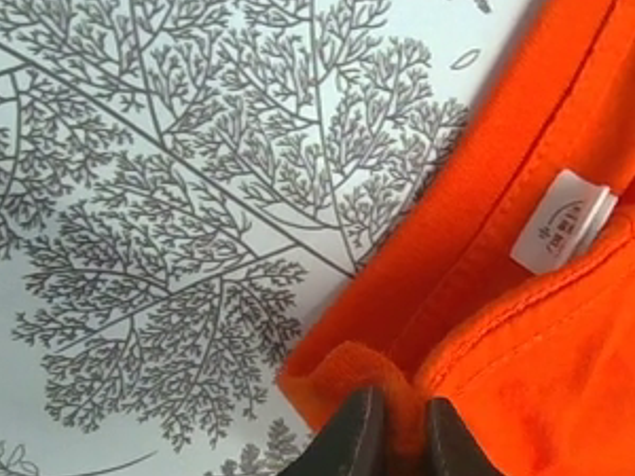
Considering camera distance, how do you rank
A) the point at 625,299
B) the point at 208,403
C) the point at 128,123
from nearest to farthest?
the point at 128,123 < the point at 208,403 < the point at 625,299

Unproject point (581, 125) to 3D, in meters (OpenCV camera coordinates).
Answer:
(0.062, -0.026, 0.193)

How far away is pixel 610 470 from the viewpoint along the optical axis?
226mm

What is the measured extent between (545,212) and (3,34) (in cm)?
12.1

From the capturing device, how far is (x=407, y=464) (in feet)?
0.491

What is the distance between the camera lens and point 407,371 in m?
0.193

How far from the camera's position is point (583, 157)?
196mm

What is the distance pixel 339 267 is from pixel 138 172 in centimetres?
4.8

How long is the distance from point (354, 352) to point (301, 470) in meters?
0.066

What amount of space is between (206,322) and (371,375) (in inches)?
1.46

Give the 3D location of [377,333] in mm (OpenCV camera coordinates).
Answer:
(14, 22, 191)

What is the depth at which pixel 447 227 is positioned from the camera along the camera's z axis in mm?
189

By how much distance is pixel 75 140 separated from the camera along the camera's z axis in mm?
157

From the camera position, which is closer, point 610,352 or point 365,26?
point 365,26

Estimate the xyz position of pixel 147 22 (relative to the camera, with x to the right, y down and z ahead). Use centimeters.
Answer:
(-3.0, -3.8, 15.5)

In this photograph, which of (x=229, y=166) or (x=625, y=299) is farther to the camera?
(x=625, y=299)

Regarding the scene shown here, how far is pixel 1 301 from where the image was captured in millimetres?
160

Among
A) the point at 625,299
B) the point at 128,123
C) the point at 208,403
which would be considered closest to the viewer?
the point at 128,123

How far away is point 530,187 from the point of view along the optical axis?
0.635 ft

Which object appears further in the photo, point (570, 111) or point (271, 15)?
point (570, 111)

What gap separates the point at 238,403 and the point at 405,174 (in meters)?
0.062

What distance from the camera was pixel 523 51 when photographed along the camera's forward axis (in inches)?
7.19

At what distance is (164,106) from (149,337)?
0.046 m
